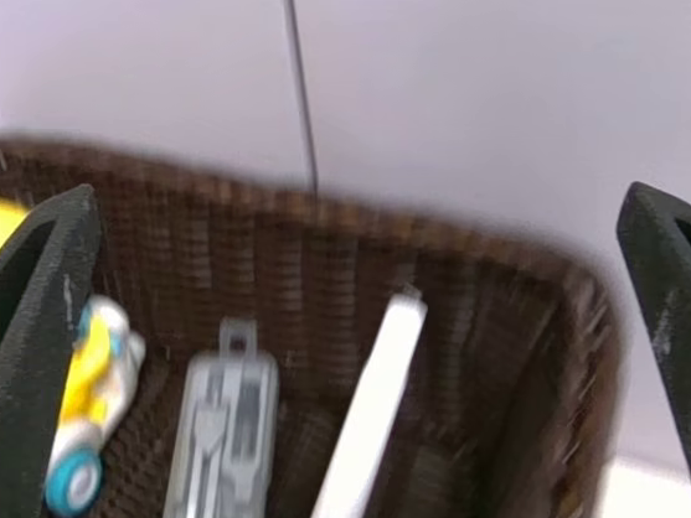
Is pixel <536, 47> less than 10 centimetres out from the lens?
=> No.
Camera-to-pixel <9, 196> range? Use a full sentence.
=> Seen from the camera, pixel <9, 196> lies at a depth of 35.8 centimetres.
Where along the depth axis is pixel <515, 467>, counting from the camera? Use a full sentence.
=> The distance between the lens and pixel <515, 467> is 25.5 centimetres.
